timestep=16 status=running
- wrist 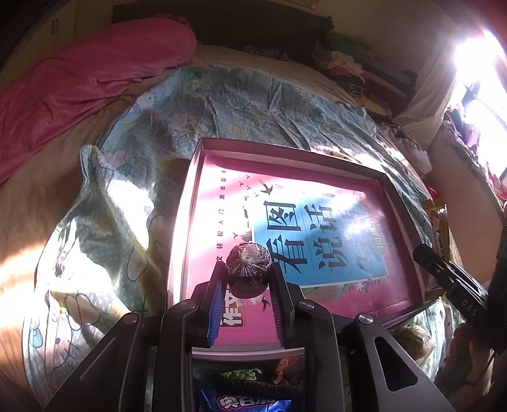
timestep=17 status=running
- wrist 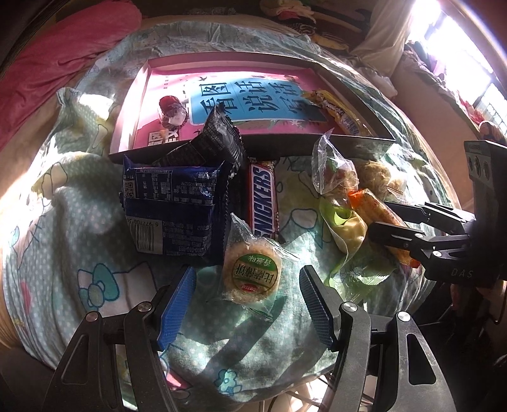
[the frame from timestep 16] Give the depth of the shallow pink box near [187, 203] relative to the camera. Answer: Roughly 6.9 inches from the viewpoint.
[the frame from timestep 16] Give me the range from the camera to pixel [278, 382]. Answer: Roughly 3.3 inches.
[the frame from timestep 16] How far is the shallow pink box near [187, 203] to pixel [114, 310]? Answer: It comes to 4.5 inches.
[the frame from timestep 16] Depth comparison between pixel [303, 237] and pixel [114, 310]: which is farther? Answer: My answer is pixel [303, 237].
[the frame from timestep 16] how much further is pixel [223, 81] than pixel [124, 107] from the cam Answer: It's 3.9 inches farther away.
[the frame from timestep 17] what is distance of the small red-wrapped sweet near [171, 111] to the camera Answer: Looks like 5.8 inches.
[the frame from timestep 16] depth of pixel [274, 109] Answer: Depth: 15.6 inches.
